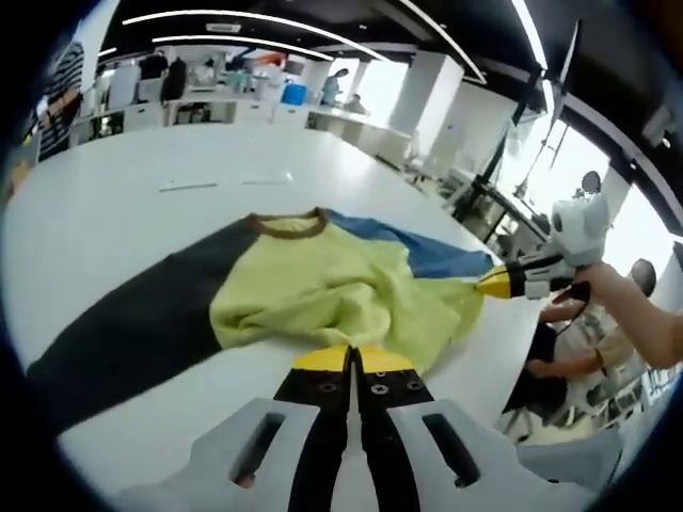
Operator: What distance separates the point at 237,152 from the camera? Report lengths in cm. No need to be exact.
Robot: Roughly 52 centimetres
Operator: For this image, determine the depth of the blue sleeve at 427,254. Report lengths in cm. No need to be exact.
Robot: Roughly 42 centimetres
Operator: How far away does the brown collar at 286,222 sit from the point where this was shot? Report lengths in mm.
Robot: Roughly 345 millimetres
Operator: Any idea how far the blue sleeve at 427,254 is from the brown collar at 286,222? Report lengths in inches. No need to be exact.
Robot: Roughly 10 inches
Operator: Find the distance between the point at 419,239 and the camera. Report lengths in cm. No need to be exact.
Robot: Roughly 45 centimetres
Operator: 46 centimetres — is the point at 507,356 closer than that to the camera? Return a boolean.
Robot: True
